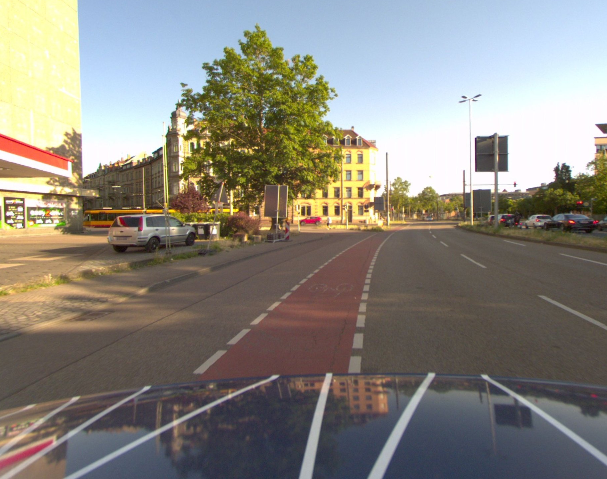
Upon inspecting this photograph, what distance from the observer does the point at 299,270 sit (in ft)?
32.3

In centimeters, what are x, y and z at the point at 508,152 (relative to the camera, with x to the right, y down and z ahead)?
(1546, -654, 2118)

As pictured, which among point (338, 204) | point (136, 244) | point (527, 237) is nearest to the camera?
point (136, 244)

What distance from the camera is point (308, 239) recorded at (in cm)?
2211

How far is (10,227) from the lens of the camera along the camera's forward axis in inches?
969

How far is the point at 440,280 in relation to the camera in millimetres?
7345

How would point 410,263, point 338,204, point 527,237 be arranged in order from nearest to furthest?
point 410,263 → point 527,237 → point 338,204

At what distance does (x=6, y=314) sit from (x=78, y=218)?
29.7 meters

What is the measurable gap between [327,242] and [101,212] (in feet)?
163

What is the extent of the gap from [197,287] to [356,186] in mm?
53775

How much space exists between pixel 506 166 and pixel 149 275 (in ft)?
78.8

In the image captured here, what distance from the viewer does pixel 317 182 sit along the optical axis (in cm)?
2576

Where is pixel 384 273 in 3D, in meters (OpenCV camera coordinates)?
(2.37, 0.97, 8.66)

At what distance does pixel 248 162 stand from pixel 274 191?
5537 millimetres

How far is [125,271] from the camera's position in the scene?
9.39 meters

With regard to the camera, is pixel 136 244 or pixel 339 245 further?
pixel 339 245

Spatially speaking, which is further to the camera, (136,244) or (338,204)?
(338,204)

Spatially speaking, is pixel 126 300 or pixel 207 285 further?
pixel 207 285

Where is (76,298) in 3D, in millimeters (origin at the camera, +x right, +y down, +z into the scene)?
(-4775, 1224, 6997)

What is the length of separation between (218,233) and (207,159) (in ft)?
28.7

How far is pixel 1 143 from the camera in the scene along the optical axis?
1198 centimetres

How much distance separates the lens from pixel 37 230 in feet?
87.7

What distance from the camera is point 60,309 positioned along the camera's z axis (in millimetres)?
6333
